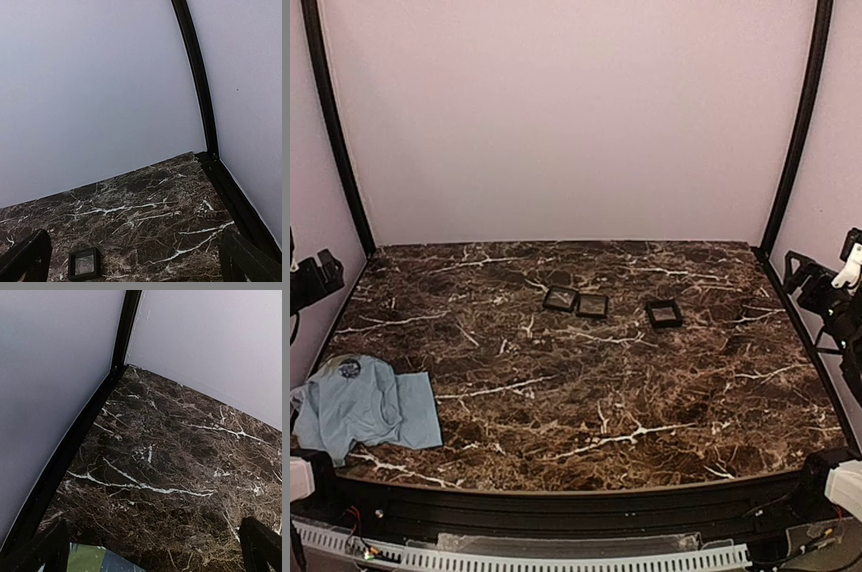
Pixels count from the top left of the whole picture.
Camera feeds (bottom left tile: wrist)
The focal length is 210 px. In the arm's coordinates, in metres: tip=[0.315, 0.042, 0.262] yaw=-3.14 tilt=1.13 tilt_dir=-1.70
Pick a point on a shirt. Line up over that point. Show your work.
Shirt: pixel (97, 560)
Where the gripper would land: (108, 556)
Error right in the picture ≈ -0.015 m
Error up in the picture ≈ -0.007 m
Picture right, in the arm's axes = (cos(yaw), sin(yaw)) = (cos(-3.14), sin(-3.14)) = (-1.000, -0.002)
Picture up, in the arm's axes = (-sin(yaw), cos(yaw)) = (0.002, -1.000)
Move = error right * picture right + error up * picture up = -0.015 * (-1.000, -0.002) + (-0.007) * (0.002, -1.000) = (0.015, 0.007) m
Goal = tip + move = (0.315, 0.042) + (0.015, 0.007) = (0.330, 0.049) m
Distance to move = sqrt(0.015^2 + 0.007^2) = 0.017 m
Lined up to begin with (within 0.02 m)? 0.017 < 0.02, so yes
